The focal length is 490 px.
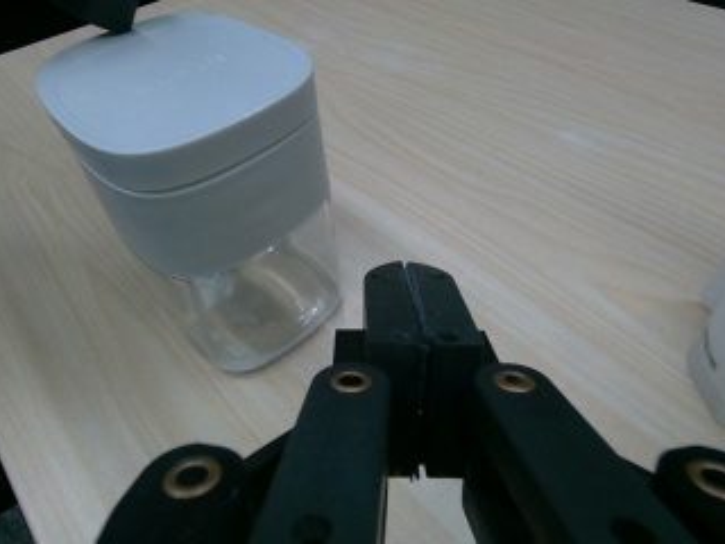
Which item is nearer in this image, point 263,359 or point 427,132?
point 263,359

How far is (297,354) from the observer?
8.55 inches

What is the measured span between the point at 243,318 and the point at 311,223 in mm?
63

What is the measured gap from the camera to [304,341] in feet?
0.73

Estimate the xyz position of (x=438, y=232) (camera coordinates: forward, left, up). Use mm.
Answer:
(262, -40, 21)

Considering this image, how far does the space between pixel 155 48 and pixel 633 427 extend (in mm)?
222

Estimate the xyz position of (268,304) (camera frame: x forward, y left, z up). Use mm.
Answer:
(233, 44, -16)

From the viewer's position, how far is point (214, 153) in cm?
13.4

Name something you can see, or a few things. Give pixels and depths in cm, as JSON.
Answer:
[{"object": "white square lid", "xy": [189, 171], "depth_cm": 13.3}]

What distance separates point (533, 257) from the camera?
24.8 centimetres

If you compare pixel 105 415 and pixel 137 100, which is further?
pixel 105 415

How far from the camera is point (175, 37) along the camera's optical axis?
16.8 cm

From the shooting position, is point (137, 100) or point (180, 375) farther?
point (180, 375)

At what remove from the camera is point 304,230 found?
19.5cm

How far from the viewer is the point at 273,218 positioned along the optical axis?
160 millimetres

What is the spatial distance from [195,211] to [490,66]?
0.31 m

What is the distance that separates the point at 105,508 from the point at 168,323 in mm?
82

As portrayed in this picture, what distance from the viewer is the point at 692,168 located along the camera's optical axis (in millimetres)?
289
